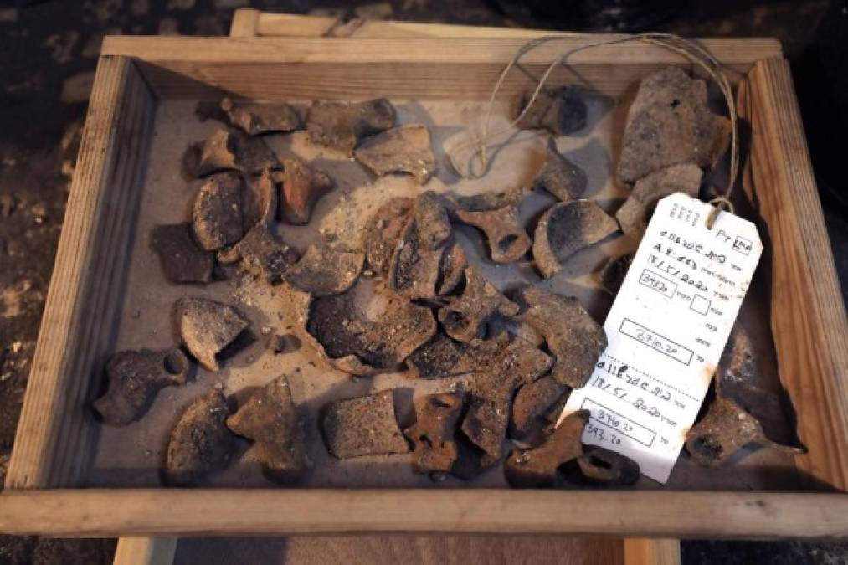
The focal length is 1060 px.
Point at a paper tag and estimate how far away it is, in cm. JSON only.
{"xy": [667, 332], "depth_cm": 50.8}
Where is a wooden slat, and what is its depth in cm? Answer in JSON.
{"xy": [416, 49], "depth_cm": 54.4}
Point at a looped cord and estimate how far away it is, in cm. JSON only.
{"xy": [644, 38], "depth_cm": 55.1}
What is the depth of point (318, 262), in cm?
52.3
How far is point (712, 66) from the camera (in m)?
0.550
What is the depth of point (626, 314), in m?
0.511
